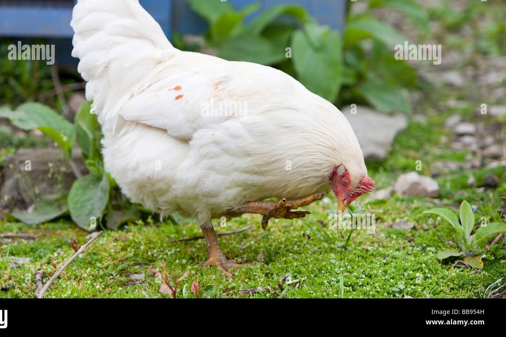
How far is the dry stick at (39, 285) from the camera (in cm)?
351.6
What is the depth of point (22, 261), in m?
3.863
